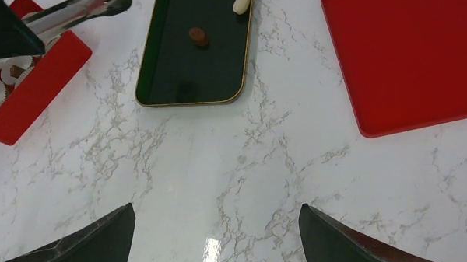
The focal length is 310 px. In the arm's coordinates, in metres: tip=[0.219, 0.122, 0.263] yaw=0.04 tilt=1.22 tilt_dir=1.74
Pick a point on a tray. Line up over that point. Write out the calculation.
Tray: pixel (179, 73)
Going straight down, the gripper lands at: (282, 250)
Gap right in the image ≈ -0.146 m
Gap up in the image ≈ 0.289 m
Image right, in the arm's axes = (cos(yaw), sin(yaw)) = (cos(0.04), sin(0.04)) = (0.999, 0.040)
Image up, in the arm's axes = (-sin(yaw), cos(yaw)) = (-0.040, 0.999)
Move = gap right × image right + gap up × image up = -0.146 × (0.999, 0.040) + 0.289 × (-0.040, 0.999) = (-0.157, 0.283) m
New position = tip + move = (0.219, 0.122) + (-0.157, 0.283) = (0.062, 0.405) m
Length of the move = √((-0.157)² + 0.283²) = 0.324 m
Lined up before the move (within 0.02 m)? 0.324 ≥ 0.02, so no
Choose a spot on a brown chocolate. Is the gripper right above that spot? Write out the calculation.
Brown chocolate: pixel (197, 33)
Going straight down, the gripper lands at: (282, 250)
Gap right in the image ≈ -0.107 m
Gap up in the image ≈ 0.344 m
Image right, in the arm's axes = (cos(yaw), sin(yaw)) = (cos(0.04), sin(0.04)) = (0.999, 0.040)
Image up, in the arm's axes = (-sin(yaw), cos(yaw)) = (-0.040, 0.999)
Move = gap right × image right + gap up × image up = -0.107 × (0.999, 0.040) + 0.344 × (-0.040, 0.999) = (-0.121, 0.339) m
New position = tip + move = (0.219, 0.122) + (-0.121, 0.339) = (0.098, 0.461) m
Length of the move = √((-0.121)² + 0.339²) = 0.360 m
Lined up (within 0.02 m)? 0.360 ≥ 0.02, so no
